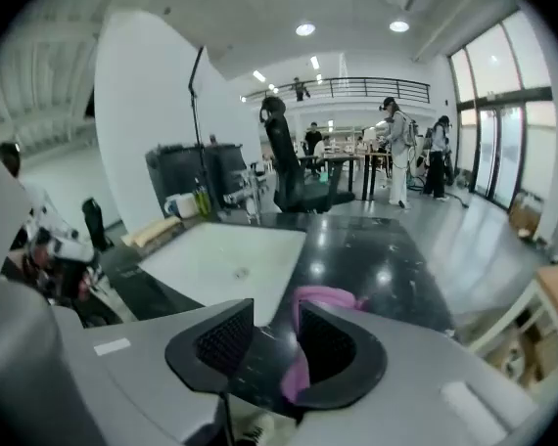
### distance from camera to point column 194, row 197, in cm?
57.6 centimeters.

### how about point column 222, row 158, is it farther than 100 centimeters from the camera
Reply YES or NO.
YES.

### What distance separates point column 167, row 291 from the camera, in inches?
9.0 inches.

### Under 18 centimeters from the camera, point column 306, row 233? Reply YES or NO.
NO.

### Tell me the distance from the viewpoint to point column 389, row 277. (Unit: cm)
22.5 centimeters.

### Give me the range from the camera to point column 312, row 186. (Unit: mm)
1246 millimeters.

